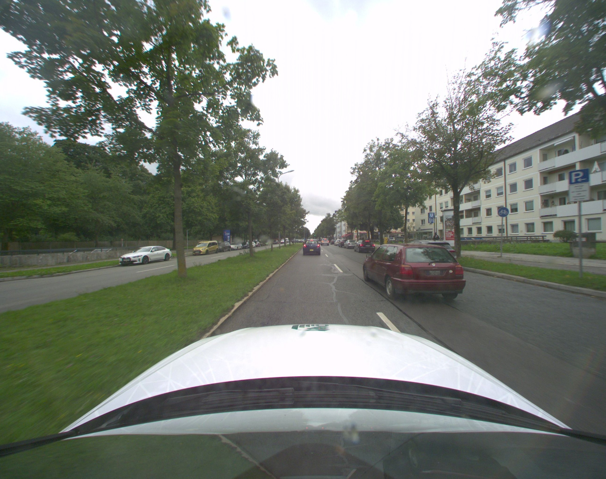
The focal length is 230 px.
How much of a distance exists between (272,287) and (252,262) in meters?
5.72

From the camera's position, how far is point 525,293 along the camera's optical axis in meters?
6.10

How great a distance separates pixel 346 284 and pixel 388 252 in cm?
201

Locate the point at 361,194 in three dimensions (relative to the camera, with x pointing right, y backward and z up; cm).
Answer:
(609, -2535, 477)

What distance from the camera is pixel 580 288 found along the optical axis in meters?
6.30

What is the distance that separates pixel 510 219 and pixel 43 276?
4991cm

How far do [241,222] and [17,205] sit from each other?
85.5 feet

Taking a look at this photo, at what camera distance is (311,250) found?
20842 millimetres

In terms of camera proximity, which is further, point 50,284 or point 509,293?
point 50,284

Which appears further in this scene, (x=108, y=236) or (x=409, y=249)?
(x=108, y=236)

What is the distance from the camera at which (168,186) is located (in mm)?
7666

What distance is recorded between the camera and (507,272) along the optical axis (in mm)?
8943

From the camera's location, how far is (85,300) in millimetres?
5354

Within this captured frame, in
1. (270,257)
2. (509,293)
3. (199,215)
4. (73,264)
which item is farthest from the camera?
(199,215)

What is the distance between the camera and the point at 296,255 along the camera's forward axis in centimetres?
2132

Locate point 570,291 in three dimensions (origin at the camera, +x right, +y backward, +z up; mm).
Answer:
(7456, -6434, -1489)

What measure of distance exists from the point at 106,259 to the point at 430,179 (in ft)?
89.0

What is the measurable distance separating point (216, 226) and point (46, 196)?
1173 inches

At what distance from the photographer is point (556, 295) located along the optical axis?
234 inches

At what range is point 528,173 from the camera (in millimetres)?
30538

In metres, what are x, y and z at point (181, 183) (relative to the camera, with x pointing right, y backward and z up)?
(-4.12, -7.42, 1.78)

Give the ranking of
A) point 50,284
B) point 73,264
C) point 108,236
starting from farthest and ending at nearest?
point 108,236 > point 73,264 > point 50,284

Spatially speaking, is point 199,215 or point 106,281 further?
point 199,215
